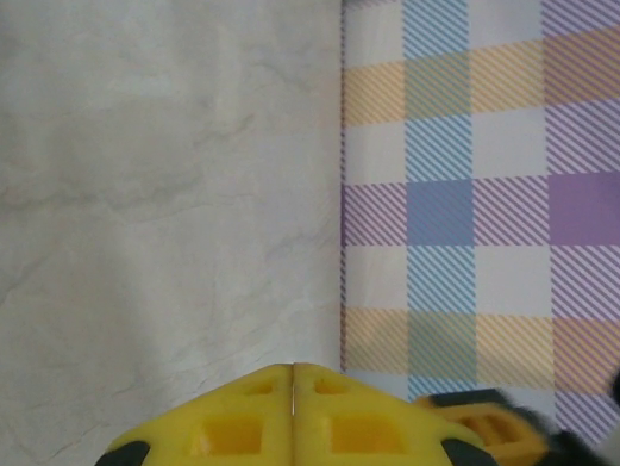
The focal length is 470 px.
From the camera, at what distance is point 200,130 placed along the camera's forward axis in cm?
33.6

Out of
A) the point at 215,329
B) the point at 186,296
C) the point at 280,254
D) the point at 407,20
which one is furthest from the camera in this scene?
the point at 407,20

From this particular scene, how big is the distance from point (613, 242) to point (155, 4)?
0.56 metres

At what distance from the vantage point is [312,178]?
53.9 centimetres

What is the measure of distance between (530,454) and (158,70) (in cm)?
28.0

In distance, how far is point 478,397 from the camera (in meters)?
0.17

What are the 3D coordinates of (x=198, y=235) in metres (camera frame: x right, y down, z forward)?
(-0.080, 0.002, 0.333)

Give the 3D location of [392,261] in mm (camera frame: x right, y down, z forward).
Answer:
(115, 40, 667)

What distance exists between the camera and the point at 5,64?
0.650 ft

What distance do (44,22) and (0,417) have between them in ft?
0.60

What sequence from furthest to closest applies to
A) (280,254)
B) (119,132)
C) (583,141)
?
1. (583,141)
2. (280,254)
3. (119,132)

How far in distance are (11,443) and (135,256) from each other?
0.362 ft

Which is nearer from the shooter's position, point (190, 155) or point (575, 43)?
point (190, 155)

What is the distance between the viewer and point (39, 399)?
216 millimetres

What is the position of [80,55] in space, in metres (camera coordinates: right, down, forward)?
(-0.121, -0.094, 0.236)

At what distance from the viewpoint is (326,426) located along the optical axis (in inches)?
2.74

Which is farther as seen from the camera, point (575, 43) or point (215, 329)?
point (575, 43)

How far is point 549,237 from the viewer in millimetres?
593

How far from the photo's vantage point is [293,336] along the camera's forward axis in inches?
19.07

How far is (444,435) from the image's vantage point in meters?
0.07

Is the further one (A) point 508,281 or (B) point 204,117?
(A) point 508,281

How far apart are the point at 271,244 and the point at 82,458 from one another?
0.24 m

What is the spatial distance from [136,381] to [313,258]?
288 millimetres
